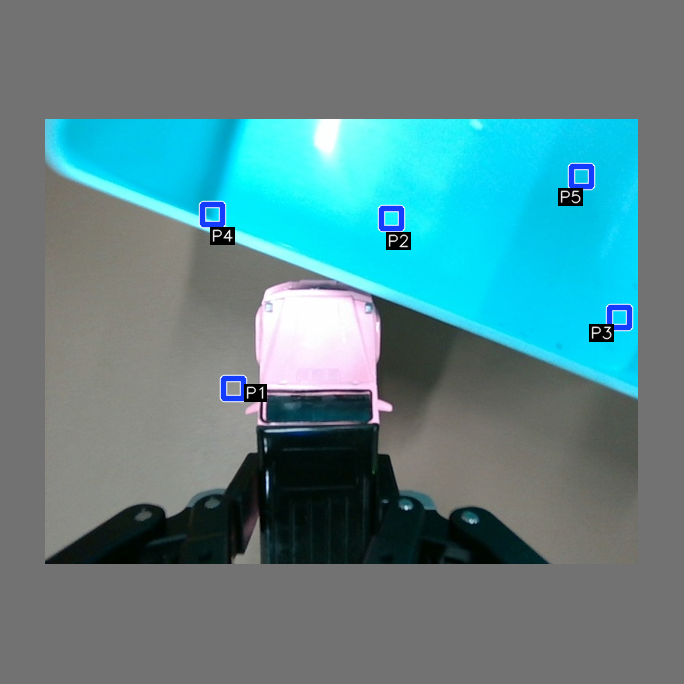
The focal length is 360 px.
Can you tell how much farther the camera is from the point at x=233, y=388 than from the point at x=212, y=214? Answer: 3.7 centimeters.
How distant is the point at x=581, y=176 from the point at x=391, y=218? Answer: 12.5 centimeters.
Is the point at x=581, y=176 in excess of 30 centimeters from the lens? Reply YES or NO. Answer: NO.
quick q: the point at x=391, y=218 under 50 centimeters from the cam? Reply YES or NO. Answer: YES.
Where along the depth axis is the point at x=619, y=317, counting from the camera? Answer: 23.7 centimeters.
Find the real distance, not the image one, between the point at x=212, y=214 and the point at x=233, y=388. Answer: 12.4 centimeters.
